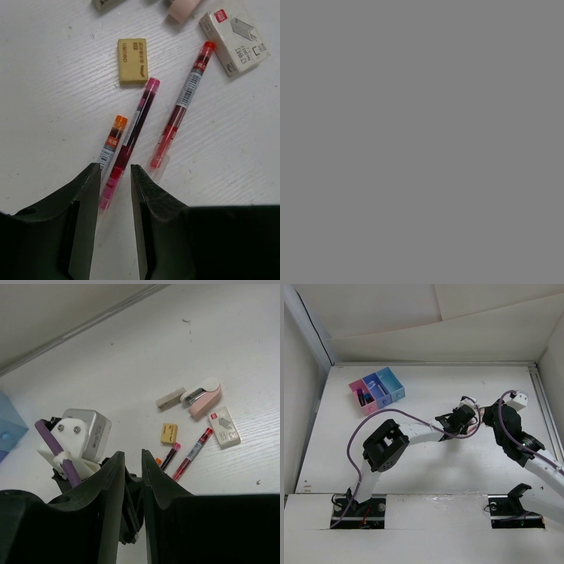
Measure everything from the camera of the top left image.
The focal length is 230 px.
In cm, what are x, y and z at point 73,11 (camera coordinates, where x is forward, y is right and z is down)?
(18.0, -5.4, -10.3)

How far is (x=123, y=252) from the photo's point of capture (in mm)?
186

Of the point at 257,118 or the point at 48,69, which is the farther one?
the point at 257,118

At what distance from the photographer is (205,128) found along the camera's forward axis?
7.69 inches

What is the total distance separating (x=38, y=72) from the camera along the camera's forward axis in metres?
0.176

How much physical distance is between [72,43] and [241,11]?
0.135 m

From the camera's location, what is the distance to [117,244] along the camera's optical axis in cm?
18.5

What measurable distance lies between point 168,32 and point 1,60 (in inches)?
5.36

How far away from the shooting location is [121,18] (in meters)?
0.185

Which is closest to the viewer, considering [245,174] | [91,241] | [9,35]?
[91,241]

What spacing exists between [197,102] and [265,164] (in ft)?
0.265

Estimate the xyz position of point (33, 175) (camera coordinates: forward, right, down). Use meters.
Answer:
(0.176, -0.085, 0.029)

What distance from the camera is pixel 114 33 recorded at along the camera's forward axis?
0.184m

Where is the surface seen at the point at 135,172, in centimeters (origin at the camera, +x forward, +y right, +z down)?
(12.1, -0.2, 1.7)

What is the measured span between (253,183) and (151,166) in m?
0.092

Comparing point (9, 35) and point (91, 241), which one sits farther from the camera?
point (9, 35)

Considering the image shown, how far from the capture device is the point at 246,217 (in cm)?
3.4

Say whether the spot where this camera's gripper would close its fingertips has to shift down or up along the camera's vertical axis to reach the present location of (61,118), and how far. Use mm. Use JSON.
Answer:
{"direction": "up", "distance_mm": 36}

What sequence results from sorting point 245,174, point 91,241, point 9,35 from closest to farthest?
point 91,241 → point 9,35 → point 245,174

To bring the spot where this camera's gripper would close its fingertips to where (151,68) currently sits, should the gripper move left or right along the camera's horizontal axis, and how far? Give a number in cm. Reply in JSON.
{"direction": "right", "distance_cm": 2.6}

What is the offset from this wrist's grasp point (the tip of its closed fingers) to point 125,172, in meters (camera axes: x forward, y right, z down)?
(0.037, 0.004, 0.009)

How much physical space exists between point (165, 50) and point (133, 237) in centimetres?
15.7

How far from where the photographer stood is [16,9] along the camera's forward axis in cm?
17.4

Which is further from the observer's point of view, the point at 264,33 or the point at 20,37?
the point at 264,33

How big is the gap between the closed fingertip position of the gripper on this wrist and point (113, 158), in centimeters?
3.8

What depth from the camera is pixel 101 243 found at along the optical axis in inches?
7.21

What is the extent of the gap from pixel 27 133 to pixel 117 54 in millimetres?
96
